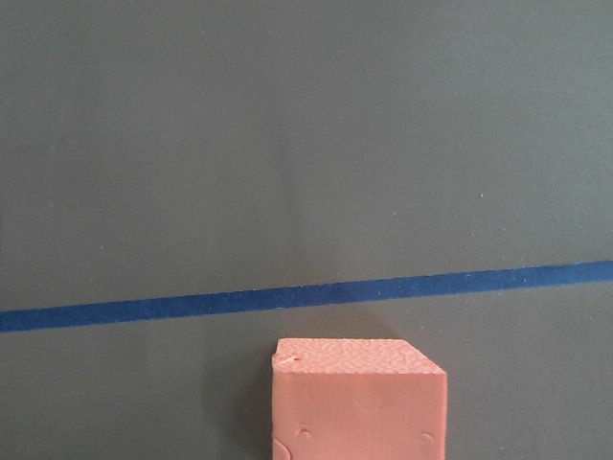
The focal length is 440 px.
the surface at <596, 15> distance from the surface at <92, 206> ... 10.4 in
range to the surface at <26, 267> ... 8.2 in
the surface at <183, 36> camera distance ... 8.5 in
